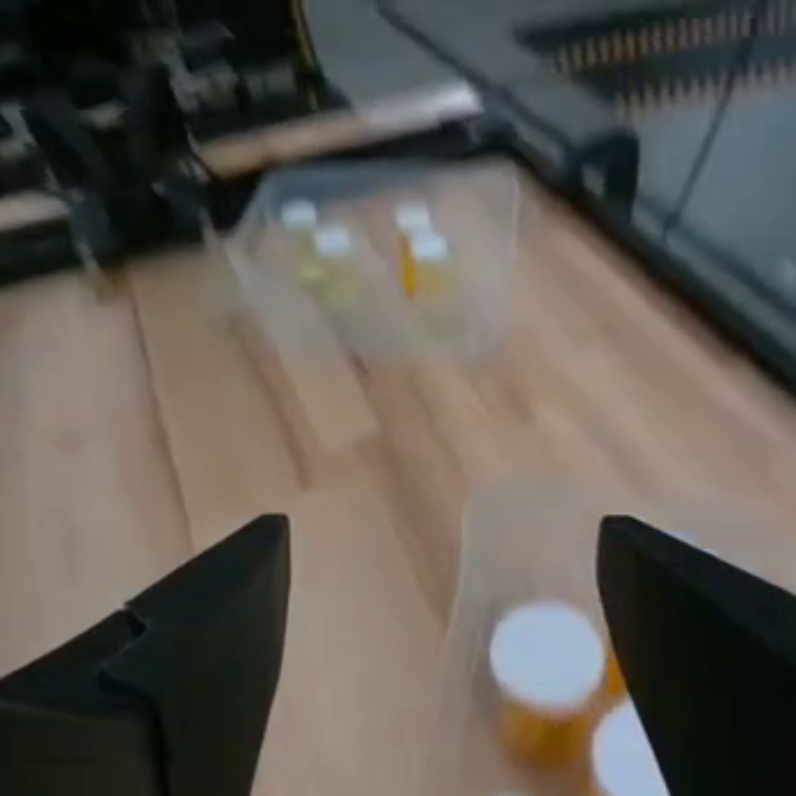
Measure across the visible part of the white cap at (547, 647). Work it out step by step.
Physical span ≈ 4.3 cm
Endpoints: (547, 602), (547, 710)
Span in the image = 710 - 602 = 108 px
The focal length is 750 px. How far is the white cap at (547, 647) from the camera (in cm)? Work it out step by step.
Distance from the camera = focal length · physical span / span in the image = 750 · 4.3 / 108 = 29.9 cm
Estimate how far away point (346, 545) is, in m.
0.428
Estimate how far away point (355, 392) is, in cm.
51.8
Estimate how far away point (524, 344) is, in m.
0.541
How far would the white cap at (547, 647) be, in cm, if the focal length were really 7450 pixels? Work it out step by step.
Distance from the camera = focal length · physical span / span in the image = 7450 · 4.3 / 108 = 296.6 cm
